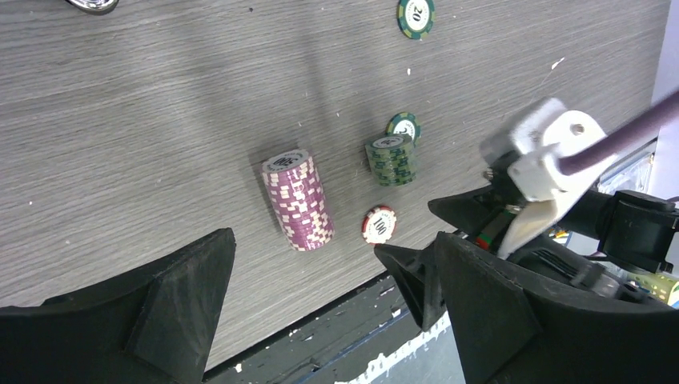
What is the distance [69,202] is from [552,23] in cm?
48.9

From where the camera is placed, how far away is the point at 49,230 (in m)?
0.207

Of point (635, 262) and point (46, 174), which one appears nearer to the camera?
point (46, 174)

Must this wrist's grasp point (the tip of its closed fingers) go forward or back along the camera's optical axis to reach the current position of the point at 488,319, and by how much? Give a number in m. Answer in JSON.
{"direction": "back", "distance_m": 0.054}

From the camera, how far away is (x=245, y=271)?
282 mm

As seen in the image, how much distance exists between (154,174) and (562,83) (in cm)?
47.2

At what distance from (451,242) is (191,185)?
186 millimetres

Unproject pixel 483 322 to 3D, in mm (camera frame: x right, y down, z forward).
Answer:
(41, 37, 99)

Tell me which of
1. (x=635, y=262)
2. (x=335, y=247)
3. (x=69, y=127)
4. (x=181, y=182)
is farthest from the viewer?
(x=635, y=262)

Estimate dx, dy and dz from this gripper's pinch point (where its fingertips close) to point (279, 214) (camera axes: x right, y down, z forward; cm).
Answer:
(-4.1, -0.2, 10.4)

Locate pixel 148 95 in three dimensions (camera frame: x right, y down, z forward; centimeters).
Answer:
(-11.9, -6.1, 21.3)

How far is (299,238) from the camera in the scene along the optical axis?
25.8cm

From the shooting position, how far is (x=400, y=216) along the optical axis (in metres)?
0.354

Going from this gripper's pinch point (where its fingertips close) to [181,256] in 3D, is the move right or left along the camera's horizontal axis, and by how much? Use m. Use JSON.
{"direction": "left", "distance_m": 0.045}

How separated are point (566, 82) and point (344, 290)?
15.11 inches

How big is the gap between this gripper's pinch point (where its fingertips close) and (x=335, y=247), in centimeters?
17.6

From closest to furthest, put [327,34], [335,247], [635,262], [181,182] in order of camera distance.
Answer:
[181,182]
[327,34]
[335,247]
[635,262]

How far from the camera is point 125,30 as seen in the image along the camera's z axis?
198mm

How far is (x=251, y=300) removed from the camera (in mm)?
293

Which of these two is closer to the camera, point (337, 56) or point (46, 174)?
point (46, 174)

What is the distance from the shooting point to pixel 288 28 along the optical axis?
0.245 meters

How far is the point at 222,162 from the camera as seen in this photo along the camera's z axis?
0.248 metres

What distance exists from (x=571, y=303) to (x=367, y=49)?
0.844ft

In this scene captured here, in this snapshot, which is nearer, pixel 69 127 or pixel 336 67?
pixel 69 127

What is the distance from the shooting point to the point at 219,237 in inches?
5.12

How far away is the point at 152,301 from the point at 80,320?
0.076 feet

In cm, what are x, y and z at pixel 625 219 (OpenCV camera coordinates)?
(33.9, 3.2, 40.5)
